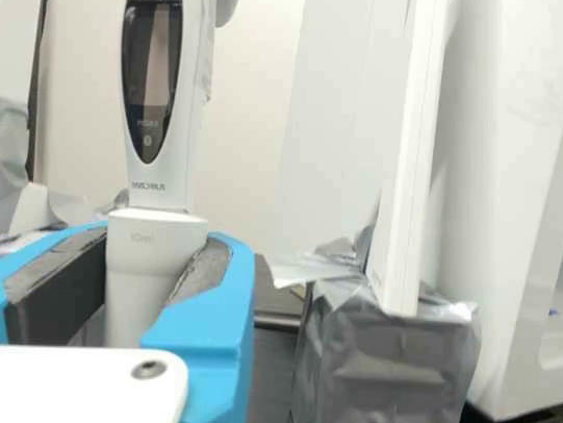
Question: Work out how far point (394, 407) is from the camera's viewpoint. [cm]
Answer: Maybe 28.0 cm.

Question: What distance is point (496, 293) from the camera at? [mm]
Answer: 296 mm from the camera.

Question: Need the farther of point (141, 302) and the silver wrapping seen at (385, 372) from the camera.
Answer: My answer is the silver wrapping seen at (385, 372).

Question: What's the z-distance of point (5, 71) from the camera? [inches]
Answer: 11.3 in or so.

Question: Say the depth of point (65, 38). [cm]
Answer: That's 107.7 cm.

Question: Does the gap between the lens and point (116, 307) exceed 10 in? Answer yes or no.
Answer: no

